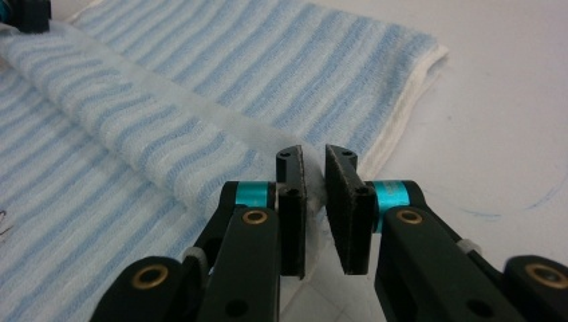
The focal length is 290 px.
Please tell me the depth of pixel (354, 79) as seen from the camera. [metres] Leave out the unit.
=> 0.158
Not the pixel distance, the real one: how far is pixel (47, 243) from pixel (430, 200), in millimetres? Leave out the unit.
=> 173
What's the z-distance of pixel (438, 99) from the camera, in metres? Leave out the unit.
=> 0.149
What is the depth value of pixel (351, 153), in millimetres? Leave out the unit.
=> 93
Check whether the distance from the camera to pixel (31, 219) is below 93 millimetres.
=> Nope.
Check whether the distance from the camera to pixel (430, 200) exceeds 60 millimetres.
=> Yep.
